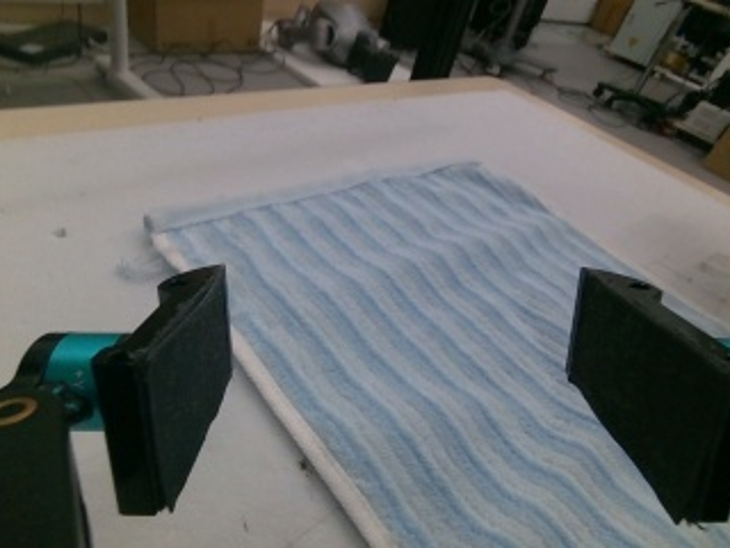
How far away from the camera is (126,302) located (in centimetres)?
20.2

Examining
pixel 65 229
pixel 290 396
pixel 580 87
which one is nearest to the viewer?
pixel 290 396

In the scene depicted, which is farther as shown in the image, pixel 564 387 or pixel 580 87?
pixel 580 87

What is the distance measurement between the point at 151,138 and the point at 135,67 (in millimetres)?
1916

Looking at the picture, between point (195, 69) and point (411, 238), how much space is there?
206.3 centimetres

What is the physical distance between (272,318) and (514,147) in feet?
1.061

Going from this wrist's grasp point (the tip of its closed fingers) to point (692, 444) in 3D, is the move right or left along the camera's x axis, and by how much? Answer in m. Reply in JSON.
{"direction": "right", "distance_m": 0.039}

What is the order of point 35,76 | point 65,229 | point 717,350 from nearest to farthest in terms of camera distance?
point 717,350
point 65,229
point 35,76

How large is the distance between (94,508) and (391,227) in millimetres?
206

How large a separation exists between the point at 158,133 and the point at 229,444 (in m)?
0.228

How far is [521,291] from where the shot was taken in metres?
0.280

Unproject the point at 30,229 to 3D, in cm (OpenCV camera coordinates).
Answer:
(-15.2, -2.0, 22.0)

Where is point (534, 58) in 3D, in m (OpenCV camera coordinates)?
(1.200, -1.524, 3.518)

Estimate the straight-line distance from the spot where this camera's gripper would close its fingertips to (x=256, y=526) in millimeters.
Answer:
87

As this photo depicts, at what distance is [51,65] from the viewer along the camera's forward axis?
69.14 inches

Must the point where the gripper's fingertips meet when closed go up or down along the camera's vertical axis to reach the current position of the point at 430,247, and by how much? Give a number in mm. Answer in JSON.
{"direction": "up", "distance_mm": 23}

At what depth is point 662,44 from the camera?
343.6 centimetres

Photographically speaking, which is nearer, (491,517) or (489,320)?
(491,517)

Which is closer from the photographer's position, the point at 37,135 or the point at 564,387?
the point at 564,387

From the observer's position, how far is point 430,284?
0.264 meters

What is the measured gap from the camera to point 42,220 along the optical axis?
228 millimetres

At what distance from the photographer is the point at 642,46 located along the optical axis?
12.238 ft

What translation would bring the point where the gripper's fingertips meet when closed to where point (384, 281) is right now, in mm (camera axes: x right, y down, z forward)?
(3, -3, 141)

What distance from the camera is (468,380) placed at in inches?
8.53

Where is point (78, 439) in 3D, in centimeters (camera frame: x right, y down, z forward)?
(-9.2, 5.3, 15.5)

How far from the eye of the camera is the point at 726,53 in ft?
10.637

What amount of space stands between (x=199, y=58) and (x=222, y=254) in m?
2.207
